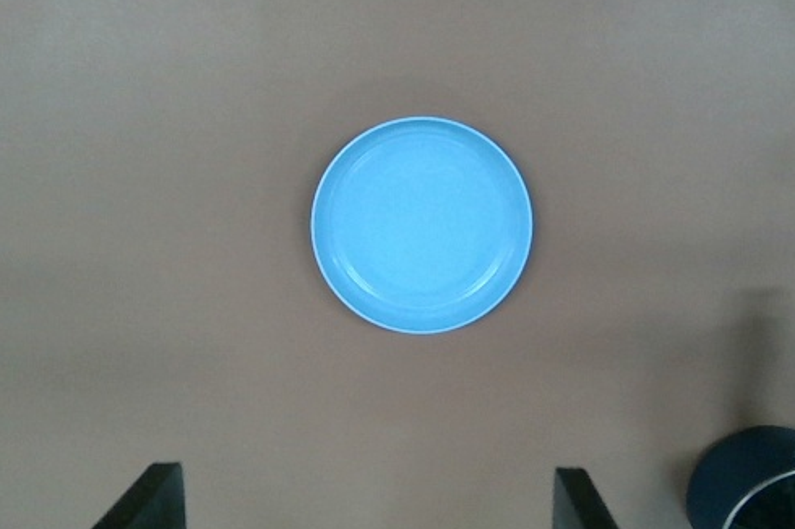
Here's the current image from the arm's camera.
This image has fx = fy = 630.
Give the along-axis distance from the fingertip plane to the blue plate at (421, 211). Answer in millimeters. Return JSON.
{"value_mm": 424}
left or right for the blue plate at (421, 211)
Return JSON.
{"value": "right"}
